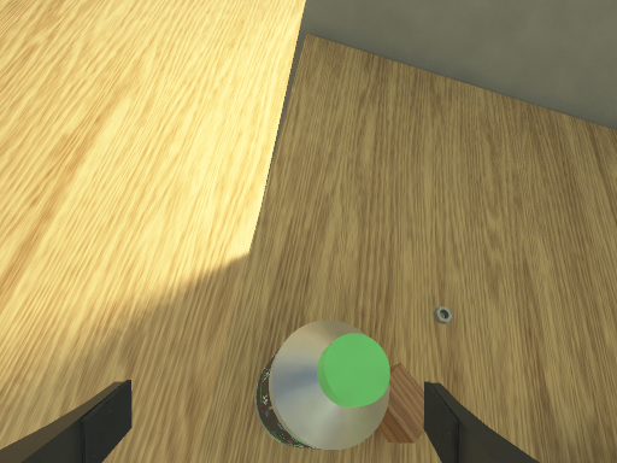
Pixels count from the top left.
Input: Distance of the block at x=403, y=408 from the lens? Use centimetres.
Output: 25.0 cm
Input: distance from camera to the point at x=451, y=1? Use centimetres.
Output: 42.9 cm
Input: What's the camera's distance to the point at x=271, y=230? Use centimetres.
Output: 33.8 cm
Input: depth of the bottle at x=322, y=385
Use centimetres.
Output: 16.9 cm
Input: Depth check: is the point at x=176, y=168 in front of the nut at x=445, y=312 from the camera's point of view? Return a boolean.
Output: False
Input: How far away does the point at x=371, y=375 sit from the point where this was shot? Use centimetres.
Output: 16.7 cm
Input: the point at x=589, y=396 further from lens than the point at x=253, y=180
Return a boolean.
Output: False
